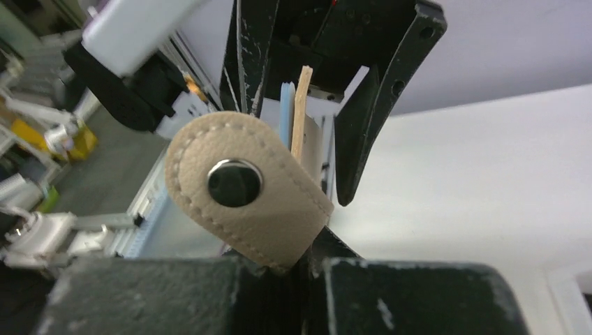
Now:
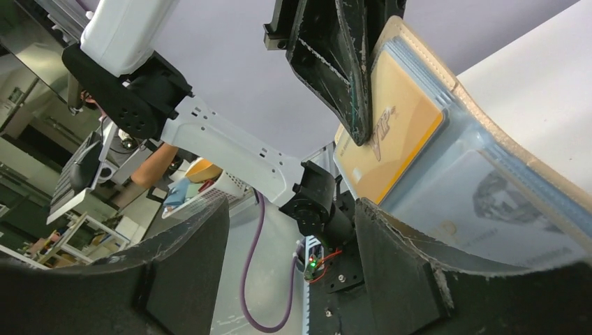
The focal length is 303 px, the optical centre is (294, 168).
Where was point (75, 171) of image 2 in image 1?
[60, 88]
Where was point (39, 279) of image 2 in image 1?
on the gripper
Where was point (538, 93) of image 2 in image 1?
[508, 165]
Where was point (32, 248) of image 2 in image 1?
out of view
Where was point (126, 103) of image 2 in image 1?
moved
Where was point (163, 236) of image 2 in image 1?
on the gripper
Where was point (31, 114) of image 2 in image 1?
out of view
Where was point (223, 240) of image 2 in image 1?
on the gripper
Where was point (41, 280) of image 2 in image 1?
on the gripper
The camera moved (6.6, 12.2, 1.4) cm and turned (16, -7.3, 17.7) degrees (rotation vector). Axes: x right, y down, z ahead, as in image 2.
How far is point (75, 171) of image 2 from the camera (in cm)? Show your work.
Same point in image 1: (60, 88)
Lens distortion: small
Corrected for the turn = (60, 88) rotated by (-16, 7.3, -17.7) degrees = (117, 239)
Disparity in y = 239 − 171 = 68 px
Pixels from centre = 239 − 168 = 71 px
Depth = (focal length × move down − pixels from centre × move ahead) / disparity = (303 × 12.2 − 71 × 1.4) / 68 = (3696.6 − 99.4) / 68 = 3597.2 / 68 = 52.9 cm
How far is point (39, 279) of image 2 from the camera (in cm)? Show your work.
Same point in image 1: it moves with the camera, so can't triangulate
Estimated depth ≈ 4.1 cm
